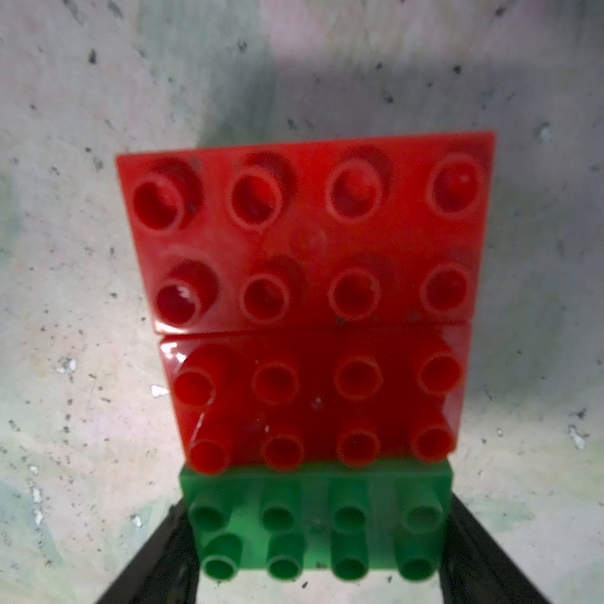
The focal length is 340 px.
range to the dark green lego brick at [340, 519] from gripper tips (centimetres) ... 2.0
